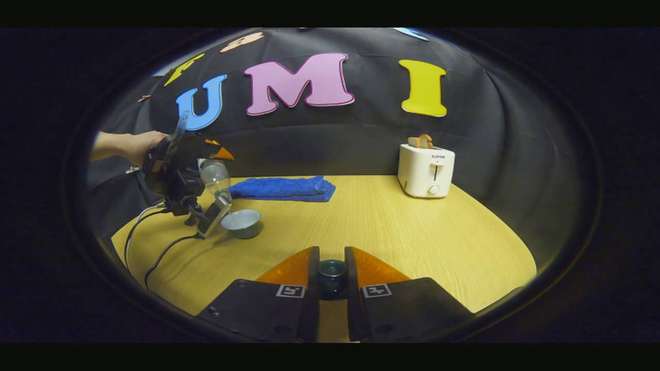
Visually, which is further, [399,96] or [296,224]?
[399,96]

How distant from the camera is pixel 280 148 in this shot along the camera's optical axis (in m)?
0.57

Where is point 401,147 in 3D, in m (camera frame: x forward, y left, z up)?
(0.503, -0.236, 0.163)

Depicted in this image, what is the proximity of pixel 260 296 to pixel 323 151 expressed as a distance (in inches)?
21.99

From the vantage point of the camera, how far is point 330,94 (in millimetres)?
453

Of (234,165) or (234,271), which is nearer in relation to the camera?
(234,271)

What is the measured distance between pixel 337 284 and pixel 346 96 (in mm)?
548

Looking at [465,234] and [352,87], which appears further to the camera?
[352,87]

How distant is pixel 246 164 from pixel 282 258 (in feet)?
1.74

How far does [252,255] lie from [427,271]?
29.1 centimetres

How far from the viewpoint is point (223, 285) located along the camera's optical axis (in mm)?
172

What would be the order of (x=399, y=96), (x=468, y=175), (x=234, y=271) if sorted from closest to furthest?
(x=234, y=271) → (x=399, y=96) → (x=468, y=175)

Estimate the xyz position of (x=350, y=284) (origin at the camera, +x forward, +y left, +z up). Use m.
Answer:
(0.081, -0.011, -0.062)

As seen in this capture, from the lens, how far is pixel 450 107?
1.348ft

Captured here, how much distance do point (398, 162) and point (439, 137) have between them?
19.8cm

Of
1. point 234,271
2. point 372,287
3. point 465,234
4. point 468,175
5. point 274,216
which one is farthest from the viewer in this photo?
point 468,175

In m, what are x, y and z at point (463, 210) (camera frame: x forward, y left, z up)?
(0.338, -0.358, -0.064)

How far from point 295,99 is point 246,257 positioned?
53.0 centimetres

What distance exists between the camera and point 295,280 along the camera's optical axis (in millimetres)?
84

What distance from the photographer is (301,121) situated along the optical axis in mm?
511

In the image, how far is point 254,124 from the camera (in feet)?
1.69

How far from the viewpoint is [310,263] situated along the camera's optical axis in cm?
10.7

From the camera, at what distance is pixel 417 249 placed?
24.5 centimetres
